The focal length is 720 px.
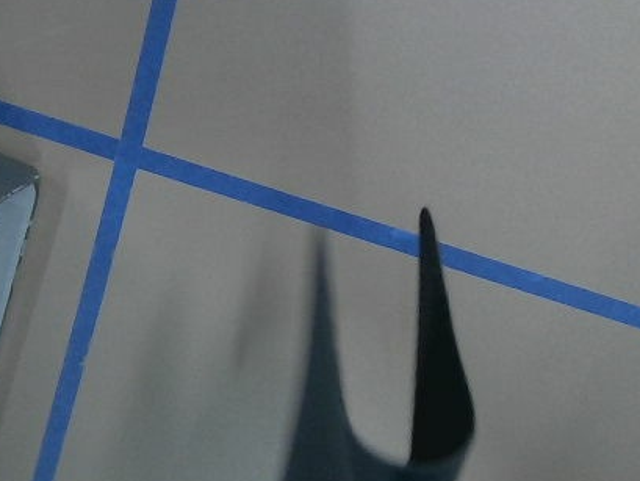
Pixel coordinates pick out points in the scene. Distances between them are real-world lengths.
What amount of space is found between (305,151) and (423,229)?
0.064 metres

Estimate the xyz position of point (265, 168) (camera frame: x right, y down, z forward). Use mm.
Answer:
(-24, -32, 322)

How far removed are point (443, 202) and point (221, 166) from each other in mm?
101

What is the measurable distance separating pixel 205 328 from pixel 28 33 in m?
0.150

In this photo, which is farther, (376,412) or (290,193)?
(376,412)

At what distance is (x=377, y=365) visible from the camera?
345 mm

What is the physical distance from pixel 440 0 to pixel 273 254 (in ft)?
0.432

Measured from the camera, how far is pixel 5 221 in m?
0.323

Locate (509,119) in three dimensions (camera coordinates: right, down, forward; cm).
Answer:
(8.3, -5.3, 31.5)

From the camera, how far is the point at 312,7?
30.4 cm

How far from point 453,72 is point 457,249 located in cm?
7.9

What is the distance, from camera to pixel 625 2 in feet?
0.991

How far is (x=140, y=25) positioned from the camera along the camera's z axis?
0.307 m

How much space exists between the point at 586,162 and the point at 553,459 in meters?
0.149

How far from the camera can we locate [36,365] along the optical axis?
34.8cm

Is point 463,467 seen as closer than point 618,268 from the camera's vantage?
No

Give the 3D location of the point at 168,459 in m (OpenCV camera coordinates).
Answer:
(-0.076, 0.109, 0.359)

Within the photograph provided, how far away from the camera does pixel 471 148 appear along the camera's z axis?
318 mm

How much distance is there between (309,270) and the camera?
1.093 feet

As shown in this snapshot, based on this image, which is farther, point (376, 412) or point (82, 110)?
point (376, 412)

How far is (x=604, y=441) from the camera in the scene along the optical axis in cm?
35.4
